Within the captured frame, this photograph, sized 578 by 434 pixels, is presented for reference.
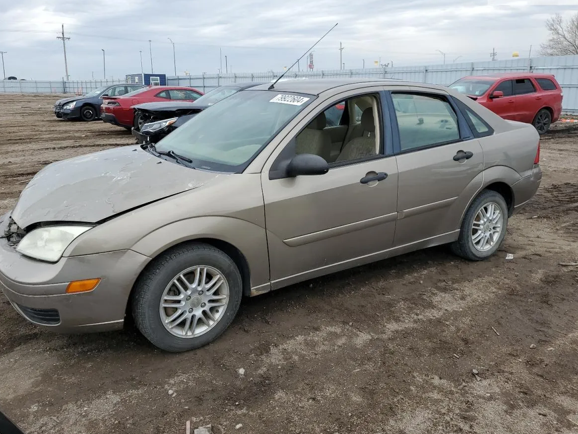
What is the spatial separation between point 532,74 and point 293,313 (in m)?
13.3

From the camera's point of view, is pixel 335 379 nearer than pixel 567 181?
Yes

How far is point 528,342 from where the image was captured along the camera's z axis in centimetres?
346

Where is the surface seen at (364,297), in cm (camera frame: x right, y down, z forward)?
(62, 65, 413)

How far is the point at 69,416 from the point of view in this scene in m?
2.71

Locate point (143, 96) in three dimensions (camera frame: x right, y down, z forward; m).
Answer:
(-4.54, -3.76, 15.78)

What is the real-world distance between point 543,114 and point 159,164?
13888 millimetres

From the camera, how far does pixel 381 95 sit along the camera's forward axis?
412 cm

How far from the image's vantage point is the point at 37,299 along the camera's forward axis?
2863 mm

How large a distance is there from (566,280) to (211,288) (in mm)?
3187

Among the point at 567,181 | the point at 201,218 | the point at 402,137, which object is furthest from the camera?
the point at 567,181

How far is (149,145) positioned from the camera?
4.30 meters

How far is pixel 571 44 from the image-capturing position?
41.1m

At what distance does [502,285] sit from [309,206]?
2006 mm

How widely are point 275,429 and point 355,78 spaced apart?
3060 mm

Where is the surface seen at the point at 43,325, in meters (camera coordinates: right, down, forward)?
(-1.45, 0.64, 2.99)

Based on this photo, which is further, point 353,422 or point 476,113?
point 476,113

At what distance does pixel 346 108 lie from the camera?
422cm

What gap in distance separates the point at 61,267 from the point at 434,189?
114 inches

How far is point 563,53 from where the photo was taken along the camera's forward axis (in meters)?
41.4

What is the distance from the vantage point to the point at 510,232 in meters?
5.80

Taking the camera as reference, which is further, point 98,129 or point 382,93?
point 98,129

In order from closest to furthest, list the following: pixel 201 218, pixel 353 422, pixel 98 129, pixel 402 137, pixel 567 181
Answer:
pixel 353 422
pixel 201 218
pixel 402 137
pixel 567 181
pixel 98 129
